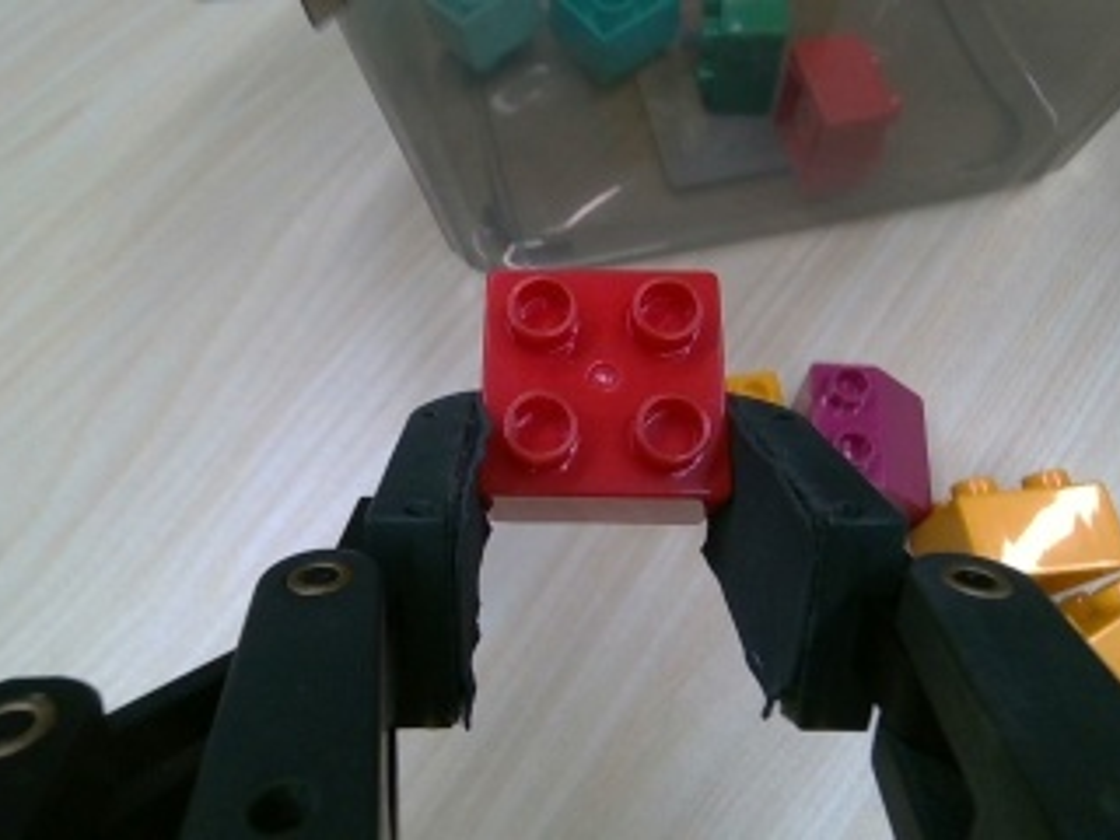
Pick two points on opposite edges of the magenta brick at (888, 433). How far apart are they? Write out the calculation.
Physical span ≈ 3.8 cm
Endpoints: (819, 364), (928, 473)
Span in pixels = √((928 − 819)² + (473 − 364)²) = 154 px
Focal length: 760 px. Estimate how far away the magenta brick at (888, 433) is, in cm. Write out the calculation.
Distance from the camera = focal length × physical span ÷ span in pixels = 760 × 3.8 ÷ 154 = 18.8 cm
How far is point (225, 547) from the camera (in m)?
0.215
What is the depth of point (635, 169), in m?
0.190
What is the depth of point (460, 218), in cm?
20.9
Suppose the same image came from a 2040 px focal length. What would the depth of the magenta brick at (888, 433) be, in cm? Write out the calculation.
Distance from the camera = focal length × physical span ÷ span in pixels = 2040 × 3.8 ÷ 154 = 50.3 cm
